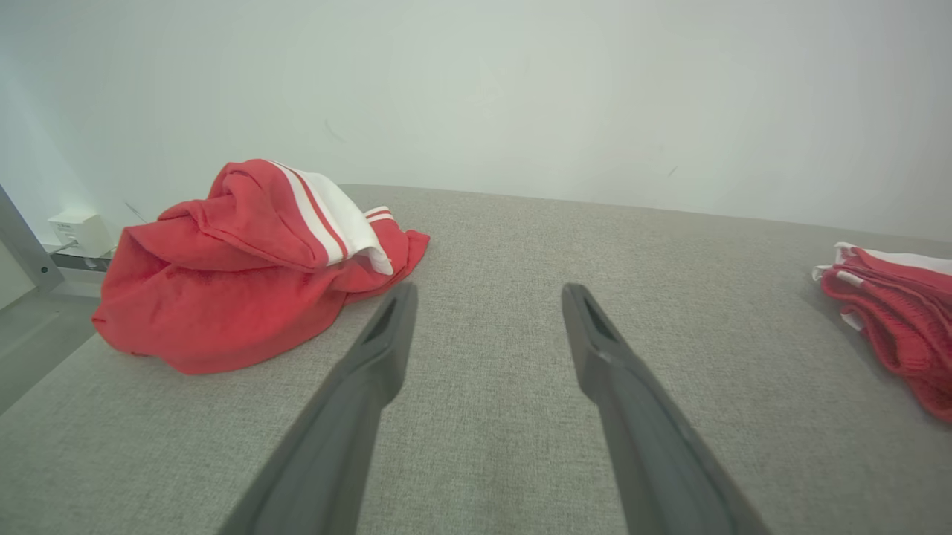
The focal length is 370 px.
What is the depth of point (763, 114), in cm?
53.1
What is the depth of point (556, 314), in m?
0.26
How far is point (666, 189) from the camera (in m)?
0.60
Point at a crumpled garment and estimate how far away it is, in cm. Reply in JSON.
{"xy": [238, 274], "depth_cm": 19.8}
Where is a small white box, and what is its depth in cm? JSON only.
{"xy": [78, 229], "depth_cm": 73.4}
